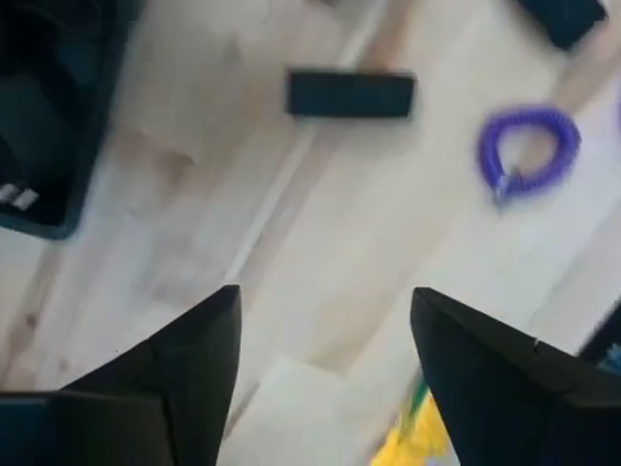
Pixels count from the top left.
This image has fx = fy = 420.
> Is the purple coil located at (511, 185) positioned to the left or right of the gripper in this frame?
Right
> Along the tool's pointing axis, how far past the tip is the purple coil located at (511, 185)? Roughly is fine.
12 centimeters
